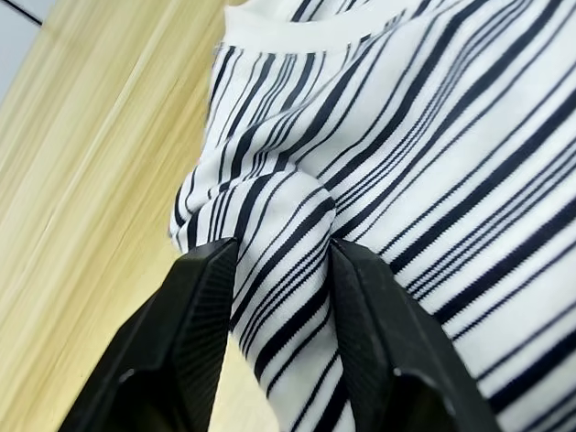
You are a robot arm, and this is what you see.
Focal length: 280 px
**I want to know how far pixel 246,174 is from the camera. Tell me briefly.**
Its depth is about 120 millimeters.

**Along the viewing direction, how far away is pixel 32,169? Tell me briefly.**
Its depth is about 302 millimeters.

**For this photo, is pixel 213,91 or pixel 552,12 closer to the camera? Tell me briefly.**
Looks like pixel 552,12.

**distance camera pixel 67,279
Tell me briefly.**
Pixel 67,279 sits about 189 millimeters away.

